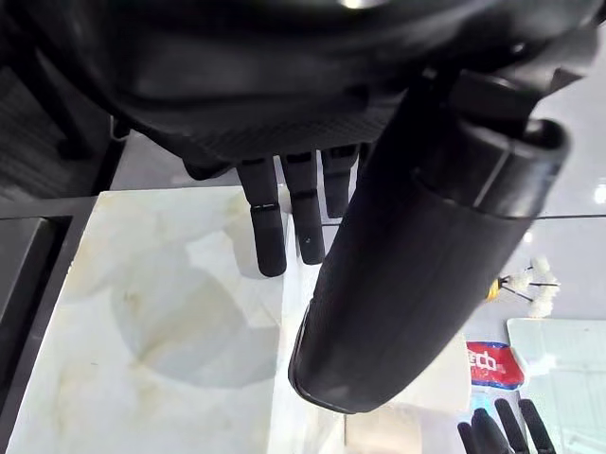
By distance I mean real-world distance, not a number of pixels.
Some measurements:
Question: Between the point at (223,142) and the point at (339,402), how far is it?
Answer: 7.2 cm

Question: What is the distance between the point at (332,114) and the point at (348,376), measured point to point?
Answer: 6.0 cm

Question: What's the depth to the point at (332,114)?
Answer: 6.2 cm

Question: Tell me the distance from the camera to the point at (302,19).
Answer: 4.2 cm

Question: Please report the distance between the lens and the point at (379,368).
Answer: 6.4 cm

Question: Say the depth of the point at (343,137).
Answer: 7.4 cm

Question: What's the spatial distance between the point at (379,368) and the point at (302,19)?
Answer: 6.7 cm

